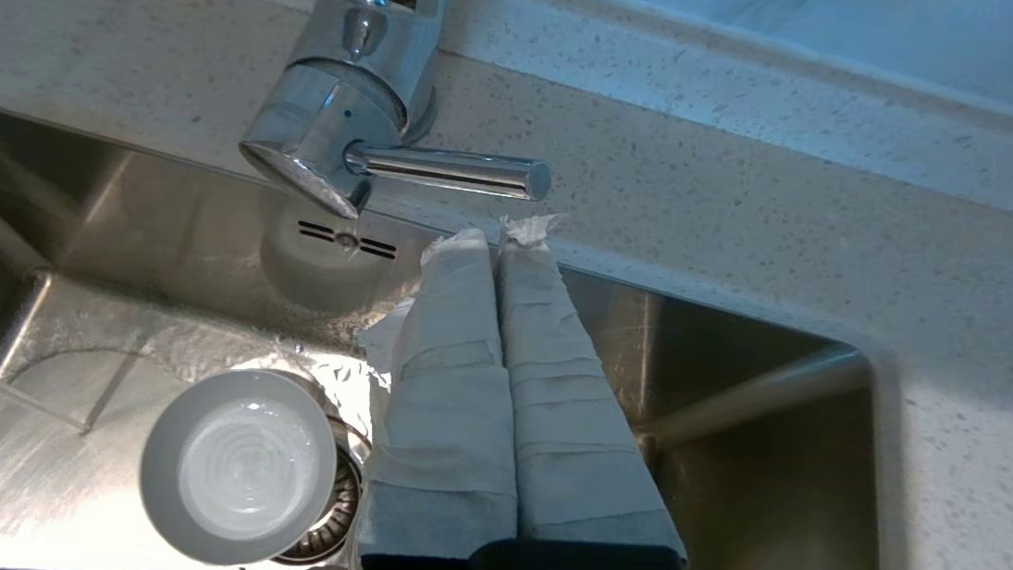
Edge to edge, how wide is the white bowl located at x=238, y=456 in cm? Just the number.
12.5
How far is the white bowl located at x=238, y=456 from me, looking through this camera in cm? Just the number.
40.8
